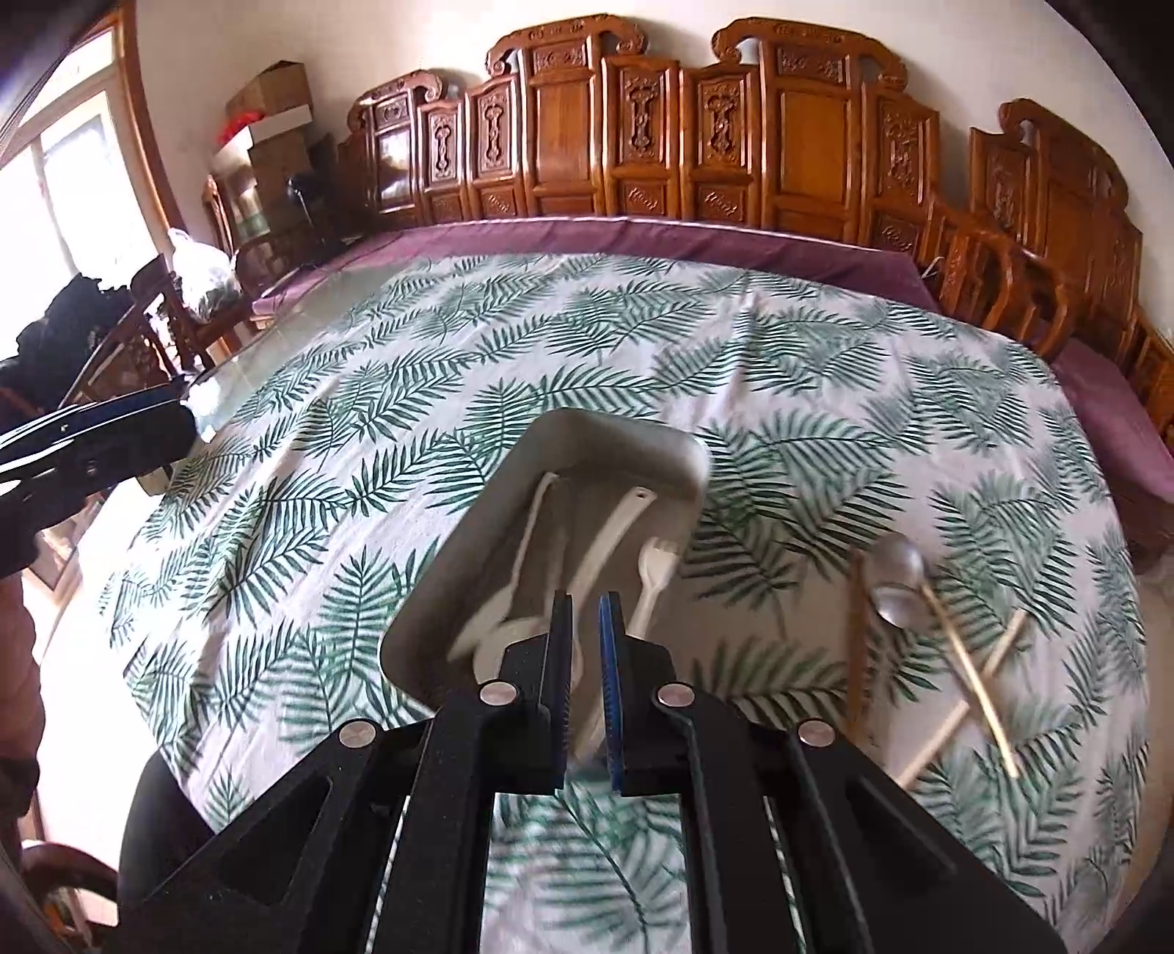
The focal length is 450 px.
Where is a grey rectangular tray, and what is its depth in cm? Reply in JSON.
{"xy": [665, 448], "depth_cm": 29.0}
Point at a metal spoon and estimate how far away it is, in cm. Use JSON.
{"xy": [897, 580], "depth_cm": 23.8}
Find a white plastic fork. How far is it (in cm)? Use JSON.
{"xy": [651, 580], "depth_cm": 25.2}
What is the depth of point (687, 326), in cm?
45.7
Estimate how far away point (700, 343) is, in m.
0.435
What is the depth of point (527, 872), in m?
0.170
